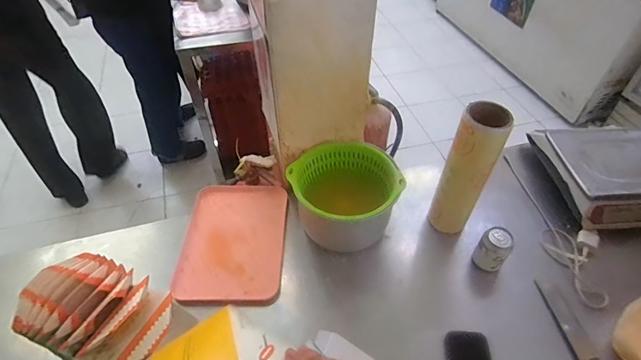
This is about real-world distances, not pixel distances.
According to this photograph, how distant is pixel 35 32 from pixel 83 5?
269 millimetres

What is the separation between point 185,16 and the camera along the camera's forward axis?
1.687m

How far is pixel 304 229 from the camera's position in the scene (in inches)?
34.31

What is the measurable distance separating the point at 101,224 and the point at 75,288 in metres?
1.999

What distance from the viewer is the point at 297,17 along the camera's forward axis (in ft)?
2.183

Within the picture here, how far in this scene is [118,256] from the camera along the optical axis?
2.847ft

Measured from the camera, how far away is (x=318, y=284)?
797 millimetres

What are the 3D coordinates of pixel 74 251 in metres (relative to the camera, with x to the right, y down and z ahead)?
(-0.550, 0.162, 0.872)

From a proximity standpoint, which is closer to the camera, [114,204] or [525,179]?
[525,179]

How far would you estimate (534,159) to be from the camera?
3.508 ft

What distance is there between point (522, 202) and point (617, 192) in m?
0.208

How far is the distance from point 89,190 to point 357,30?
6.658 ft

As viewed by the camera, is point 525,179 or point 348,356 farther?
point 525,179

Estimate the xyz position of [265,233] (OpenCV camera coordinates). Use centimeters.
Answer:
(-12.8, 12.7, 88.4)

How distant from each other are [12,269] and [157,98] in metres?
1.408

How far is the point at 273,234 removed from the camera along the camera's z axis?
0.878 metres

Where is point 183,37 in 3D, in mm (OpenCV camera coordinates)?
(-539, -563, 1547)

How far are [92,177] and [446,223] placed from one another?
2.055 m

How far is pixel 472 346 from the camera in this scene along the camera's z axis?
0.686 m

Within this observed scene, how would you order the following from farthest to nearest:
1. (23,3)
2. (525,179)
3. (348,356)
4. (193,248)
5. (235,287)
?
(23,3) → (525,179) → (193,248) → (235,287) → (348,356)

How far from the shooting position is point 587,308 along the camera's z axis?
2.551 ft

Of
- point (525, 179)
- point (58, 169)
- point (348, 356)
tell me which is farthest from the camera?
point (58, 169)
